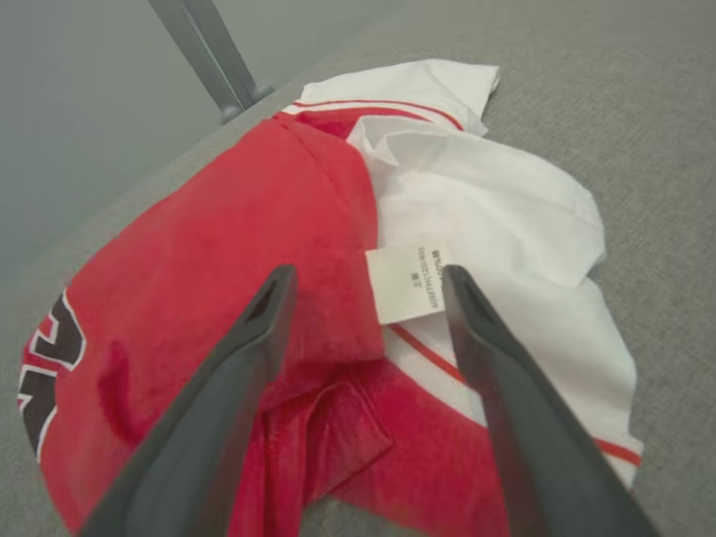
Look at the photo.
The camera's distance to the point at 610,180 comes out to 18.1 cm.
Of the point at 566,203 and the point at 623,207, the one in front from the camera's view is the point at 566,203.
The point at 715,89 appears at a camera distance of 19.8 cm.
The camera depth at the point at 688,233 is 15.9 cm.
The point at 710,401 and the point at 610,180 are 10.7 cm apart.
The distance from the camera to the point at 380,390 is 13.5 cm.
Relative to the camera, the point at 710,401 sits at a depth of 12.8 cm.
